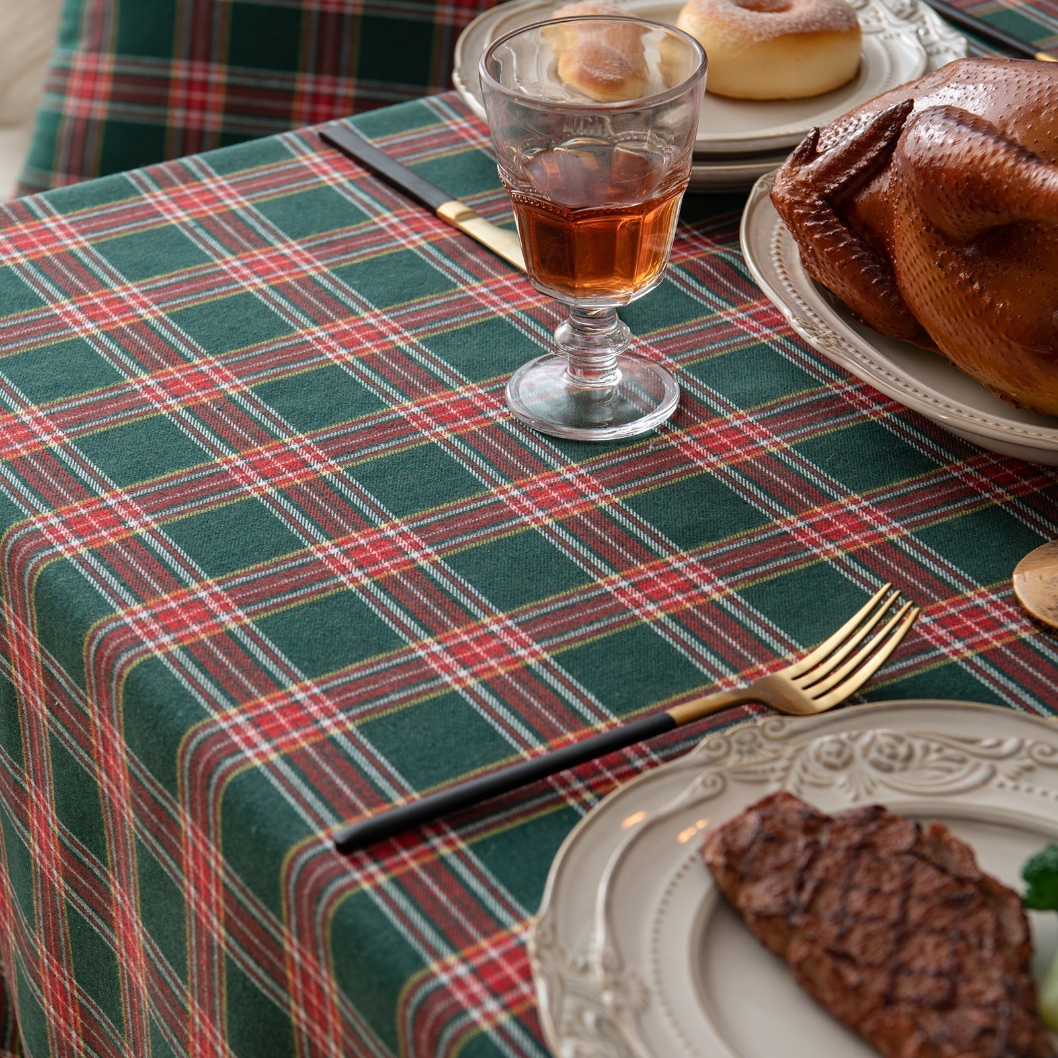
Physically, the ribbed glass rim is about 3.1 inches in length.
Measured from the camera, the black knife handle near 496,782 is 23.5 inches away.
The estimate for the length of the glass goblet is 6.0 inches.
